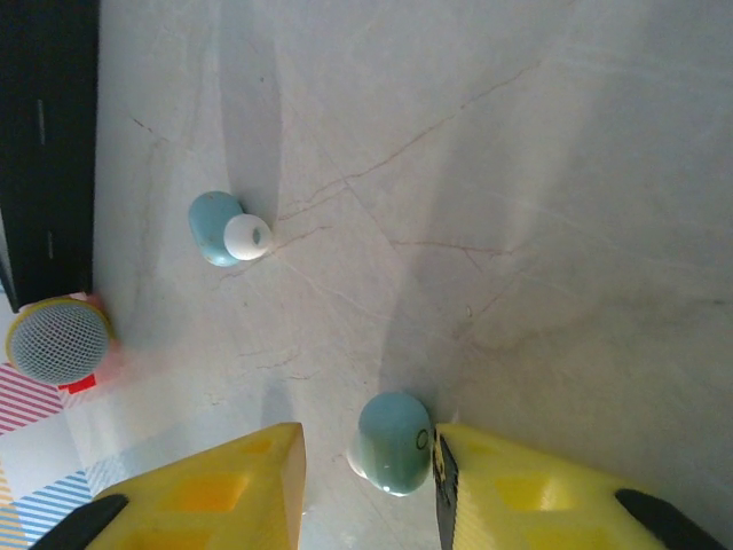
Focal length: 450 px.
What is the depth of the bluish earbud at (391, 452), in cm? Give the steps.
True size ≈ 2.2 cm
Opposite edges: (379, 487), (411, 397)
Apparent size = sqrt((411 - 379)^2 + (487 - 397)^2) = 96 px
Distance from the camera = focal length * true size / apparent size = 450 * 2.2 / 96 = 10.3 cm
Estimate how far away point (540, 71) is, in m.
0.064
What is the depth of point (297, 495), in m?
0.086
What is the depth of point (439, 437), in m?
0.084
